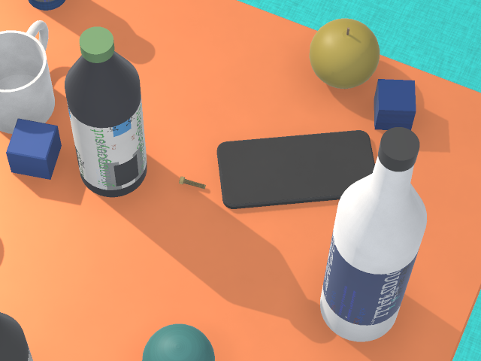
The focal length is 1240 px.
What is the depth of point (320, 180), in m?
1.26
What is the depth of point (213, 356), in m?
1.13
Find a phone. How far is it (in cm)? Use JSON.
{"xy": [292, 168], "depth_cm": 127.1}
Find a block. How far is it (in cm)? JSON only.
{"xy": [34, 149], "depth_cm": 123.6}
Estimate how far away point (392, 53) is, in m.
2.19
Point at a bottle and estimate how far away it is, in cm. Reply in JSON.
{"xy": [374, 244], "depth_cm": 101.9}
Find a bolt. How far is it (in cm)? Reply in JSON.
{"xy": [191, 183], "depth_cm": 126.2}
